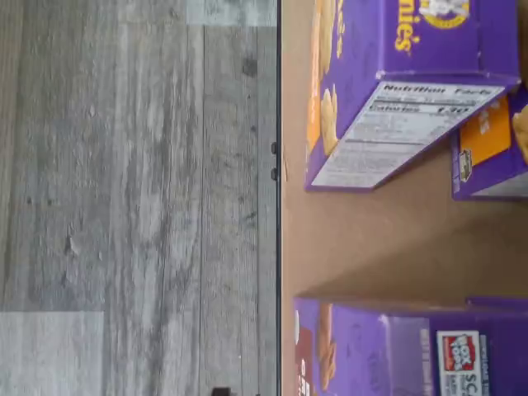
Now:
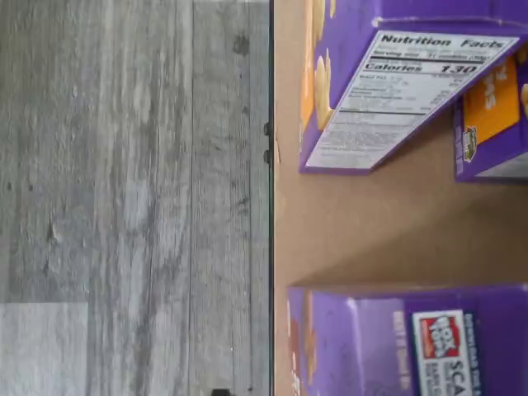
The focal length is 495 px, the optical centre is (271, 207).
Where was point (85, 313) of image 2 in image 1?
[101, 321]
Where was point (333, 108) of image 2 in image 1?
[339, 138]
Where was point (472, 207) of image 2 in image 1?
[468, 223]
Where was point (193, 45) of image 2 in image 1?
[204, 67]
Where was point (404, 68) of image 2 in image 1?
[404, 109]
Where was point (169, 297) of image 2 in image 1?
[181, 306]
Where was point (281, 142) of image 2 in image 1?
[288, 161]
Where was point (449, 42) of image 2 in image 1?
[443, 90]
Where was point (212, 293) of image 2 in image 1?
[221, 303]
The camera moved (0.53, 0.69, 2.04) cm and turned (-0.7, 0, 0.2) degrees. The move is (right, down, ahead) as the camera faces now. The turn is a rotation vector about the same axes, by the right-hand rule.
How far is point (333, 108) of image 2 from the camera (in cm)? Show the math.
In image 1: (339, 138)
Lens distortion: small
With the camera's turn undone = (339, 138) rotated by (0.7, 0, -0.2) degrees = (339, 132)
Parallax in y = 132 − 108 = 24 px
Pixels from centre = 132 − 207 = -75 px
Depth = (focal length × move down − pixels from centre × move ahead) / parallax = (495 × 0.69 − (-75) × 2.04) / 24 = (341.55 − (-153)) / 24 = 494.55 / 24 = 20.6 cm
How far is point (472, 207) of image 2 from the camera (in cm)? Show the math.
In image 1: (468, 223)
Lens distortion: small
With the camera's turn undone = (468, 223) rotated by (0.7, 0, -0.2) degrees = (468, 216)
Parallax in y = 216 − 207 = 9 px, too small to triangulate
Depth by eye ≈ 33.3 cm
